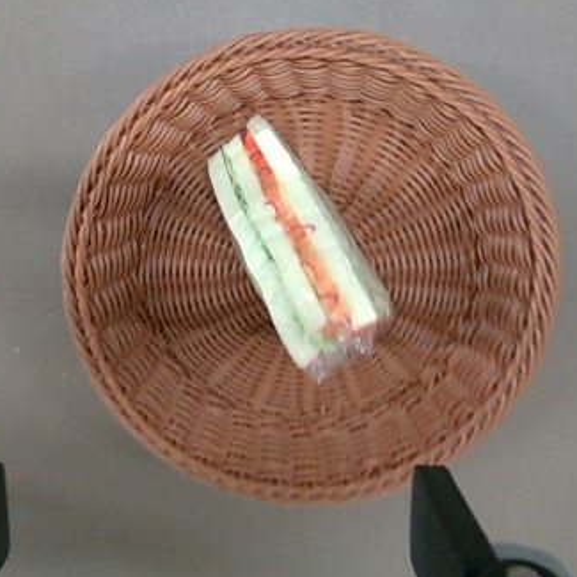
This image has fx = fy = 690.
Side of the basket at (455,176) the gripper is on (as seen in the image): left
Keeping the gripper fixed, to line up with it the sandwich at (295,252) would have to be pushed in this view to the left.
